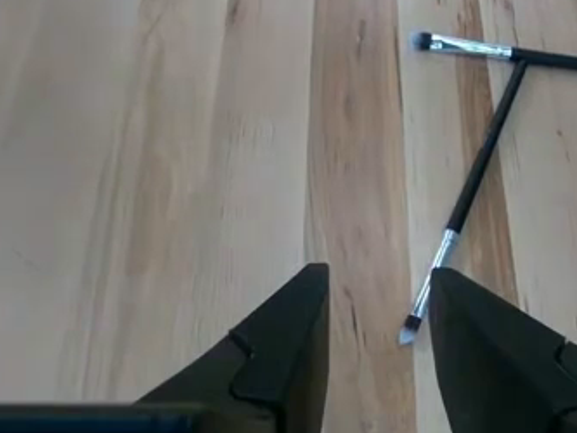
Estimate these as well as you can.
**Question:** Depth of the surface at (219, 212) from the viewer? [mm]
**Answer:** Close to 239 mm.

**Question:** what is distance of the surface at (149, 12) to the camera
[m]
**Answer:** About 0.285 m.

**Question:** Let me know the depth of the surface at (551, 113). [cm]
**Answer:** Approximately 25.9 cm.

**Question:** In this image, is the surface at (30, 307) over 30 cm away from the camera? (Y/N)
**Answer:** N

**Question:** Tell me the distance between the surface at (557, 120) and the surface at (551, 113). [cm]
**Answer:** It comes to 0.4 cm.

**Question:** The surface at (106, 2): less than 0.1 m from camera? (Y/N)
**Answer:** N

